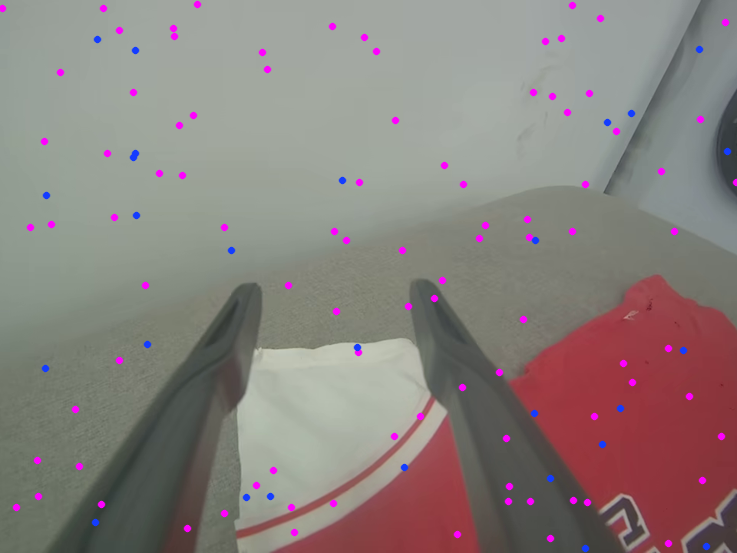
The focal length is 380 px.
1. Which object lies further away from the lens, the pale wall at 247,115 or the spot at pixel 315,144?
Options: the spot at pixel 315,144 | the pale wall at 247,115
the spot at pixel 315,144
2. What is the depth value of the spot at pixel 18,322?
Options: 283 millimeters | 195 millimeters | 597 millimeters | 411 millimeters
411 millimeters
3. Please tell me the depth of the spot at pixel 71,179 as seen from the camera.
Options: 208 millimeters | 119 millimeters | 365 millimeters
365 millimeters
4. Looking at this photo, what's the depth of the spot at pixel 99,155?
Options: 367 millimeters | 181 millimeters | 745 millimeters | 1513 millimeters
367 millimeters
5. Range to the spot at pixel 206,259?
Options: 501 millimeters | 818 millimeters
501 millimeters
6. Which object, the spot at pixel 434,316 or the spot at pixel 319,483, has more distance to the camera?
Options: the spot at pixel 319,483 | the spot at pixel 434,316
the spot at pixel 319,483
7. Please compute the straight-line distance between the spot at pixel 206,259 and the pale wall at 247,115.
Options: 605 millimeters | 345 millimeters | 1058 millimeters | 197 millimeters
197 millimeters
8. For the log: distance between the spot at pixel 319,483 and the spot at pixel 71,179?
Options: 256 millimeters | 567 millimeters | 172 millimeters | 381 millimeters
381 millimeters
